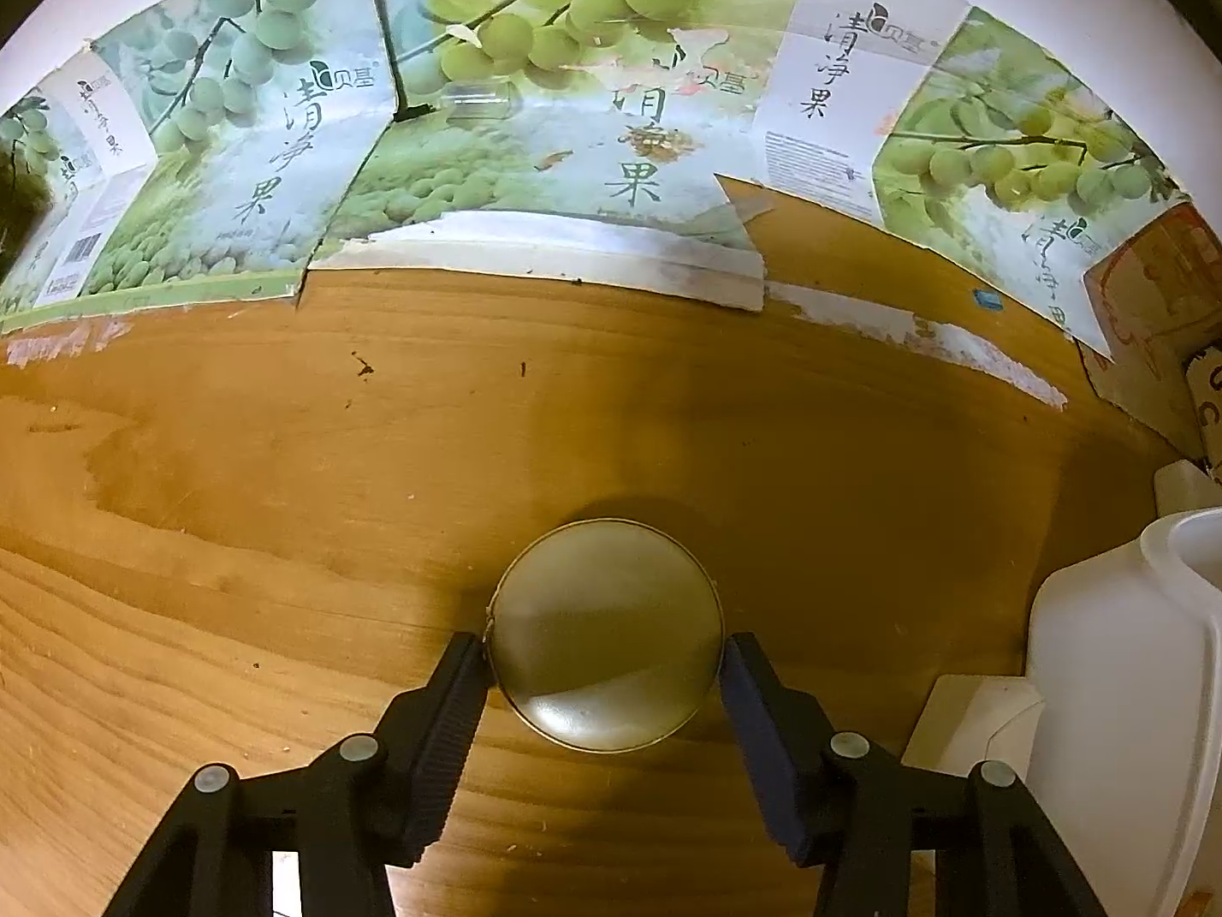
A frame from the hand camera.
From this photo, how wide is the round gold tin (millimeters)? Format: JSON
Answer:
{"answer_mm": 52}
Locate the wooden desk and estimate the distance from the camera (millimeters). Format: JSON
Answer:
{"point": [214, 495], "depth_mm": 129}
